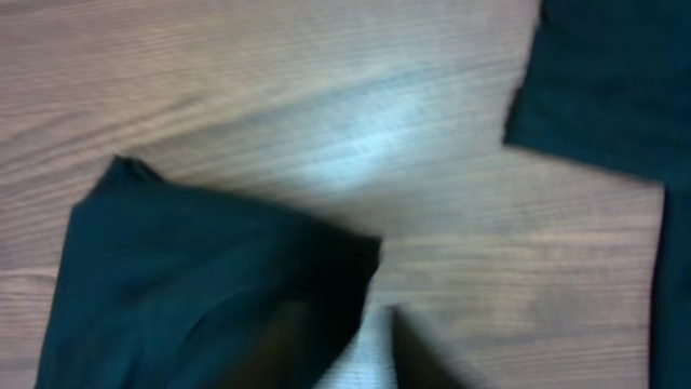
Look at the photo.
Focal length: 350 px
Query: Now find how far the black cloth at pixel x=194, y=282 is from point x=618, y=214. In m, please. Roughly is fine.
Result: 0.30
Query: Estimate the camera's range to point x=402, y=36. In m, please. Roughly is fine.
Result: 0.25
Query: Give me the depth of the black cloth at pixel x=194, y=282. In m, please. Roughly is fine.
Result: 0.25
Query: Please compute the straight-line distance between point x=442, y=16 and point x=402, y=36. In m, please. Roughly is fine.
Result: 0.03
Query: How much is the distance from point x=420, y=29 to point x=217, y=201, in m? Roughly is fine.
Result: 0.19
Query: What distance separates point x=420, y=29 from the camera, in m? Roughly is fine.
Result: 0.24
Query: Checking: how far is point x=442, y=16 from my camera right now, in m? Roughly is fine.
Result: 0.24
Query: Depth estimate for point x=217, y=201, please. In m, please. Roughly is fine.
Result: 0.25
